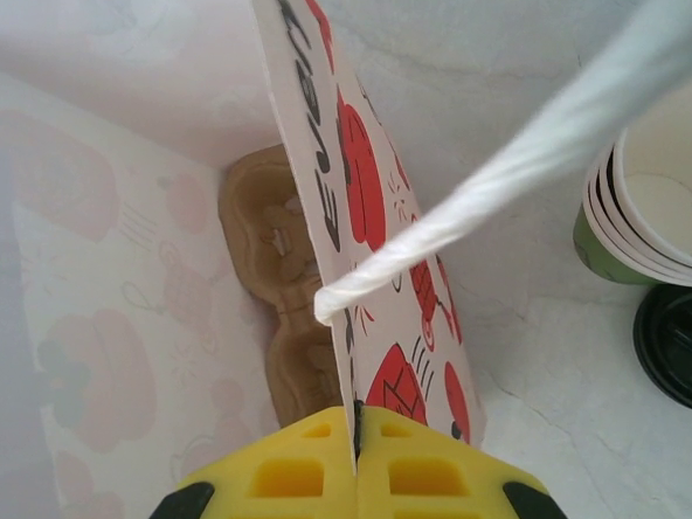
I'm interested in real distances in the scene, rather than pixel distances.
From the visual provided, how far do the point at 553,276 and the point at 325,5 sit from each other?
0.31 m

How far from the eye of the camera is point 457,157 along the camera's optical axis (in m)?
0.36

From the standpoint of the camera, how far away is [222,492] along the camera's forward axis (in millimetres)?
61

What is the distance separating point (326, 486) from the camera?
0.205 feet

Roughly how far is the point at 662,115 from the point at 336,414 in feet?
0.71

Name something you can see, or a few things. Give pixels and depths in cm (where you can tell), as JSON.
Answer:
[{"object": "brown cardboard cup carrier", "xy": [279, 270]}, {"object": "takeout coffee", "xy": [620, 249], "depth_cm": 21.8}]

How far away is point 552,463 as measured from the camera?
0.31 meters

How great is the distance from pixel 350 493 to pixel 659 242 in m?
0.17

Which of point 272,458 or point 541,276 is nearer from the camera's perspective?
point 272,458

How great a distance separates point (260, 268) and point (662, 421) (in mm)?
282

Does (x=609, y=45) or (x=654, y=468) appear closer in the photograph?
(x=654, y=468)

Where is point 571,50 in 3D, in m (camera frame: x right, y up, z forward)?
(0.174, 0.161, 0.350)

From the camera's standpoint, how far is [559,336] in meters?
0.32

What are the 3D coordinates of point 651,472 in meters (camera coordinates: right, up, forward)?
(0.199, -0.139, 0.294)

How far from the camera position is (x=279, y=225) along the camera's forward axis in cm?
31.9

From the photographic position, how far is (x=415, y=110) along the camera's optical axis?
37.6cm

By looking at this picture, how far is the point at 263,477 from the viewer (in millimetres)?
69

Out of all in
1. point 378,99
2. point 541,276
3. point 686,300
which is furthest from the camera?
point 378,99
